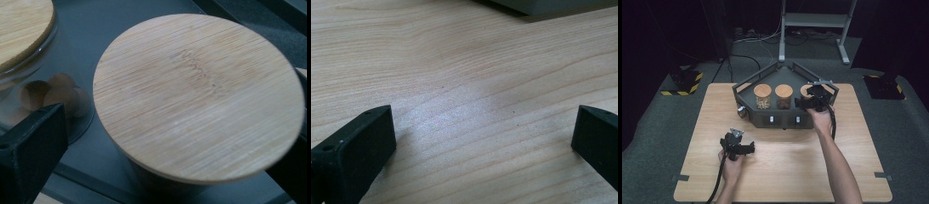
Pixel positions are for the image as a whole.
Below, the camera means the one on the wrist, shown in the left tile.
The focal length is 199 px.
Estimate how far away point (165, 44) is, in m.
0.08
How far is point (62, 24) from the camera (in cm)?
22.4
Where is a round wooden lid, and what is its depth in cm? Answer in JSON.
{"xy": [198, 95], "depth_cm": 6.3}
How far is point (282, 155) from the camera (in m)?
0.05
